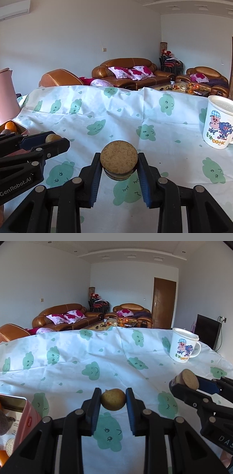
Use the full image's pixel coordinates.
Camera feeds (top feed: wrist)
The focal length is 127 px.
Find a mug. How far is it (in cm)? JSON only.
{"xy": [221, 122], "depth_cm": 18.4}
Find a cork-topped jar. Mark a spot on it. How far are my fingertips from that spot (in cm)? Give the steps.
Where the fingertips would meet: pixel (119, 158), depth ≈ 12.9 cm
Cork-topped jar: pixel (119, 160), depth ≈ 10.4 cm
Ahead = object depth - fingertip depth = 10.4 - 12.9 = -2.5 cm
Right of the fingertips ≈ -0.1 cm
Down from the fingertips ≈ -0.6 cm
Straight-line distance = √(ahead² + right² + down²) = √((-2.5)² + (-0.1)² + (-0.6)²) = 2.6 cm
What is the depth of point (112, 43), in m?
2.646
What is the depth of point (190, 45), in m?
2.996
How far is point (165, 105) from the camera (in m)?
0.327
